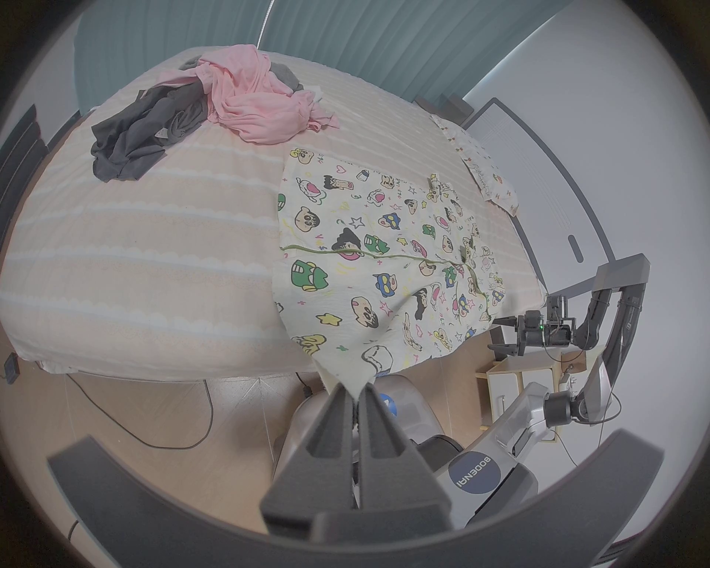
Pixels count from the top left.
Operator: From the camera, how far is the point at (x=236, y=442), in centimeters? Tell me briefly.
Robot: Looking through the camera, the point at (x=236, y=442) is about 41.3 cm away.
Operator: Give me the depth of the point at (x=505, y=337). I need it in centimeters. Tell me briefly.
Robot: The point at (x=505, y=337) sits 102.6 cm from the camera.
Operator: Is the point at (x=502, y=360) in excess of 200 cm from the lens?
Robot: Nope
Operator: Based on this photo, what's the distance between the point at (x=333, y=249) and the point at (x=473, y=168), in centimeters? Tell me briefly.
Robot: Measured in 3D, the distance from the point at (x=333, y=249) to the point at (x=473, y=168) is 97.9 cm.
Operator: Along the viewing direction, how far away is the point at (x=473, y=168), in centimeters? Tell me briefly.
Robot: The z-distance from the camera to the point at (x=473, y=168) is 78.7 cm.
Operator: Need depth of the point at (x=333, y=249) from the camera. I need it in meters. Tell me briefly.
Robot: The point at (x=333, y=249) lies at roughly 0.278 m from the camera.
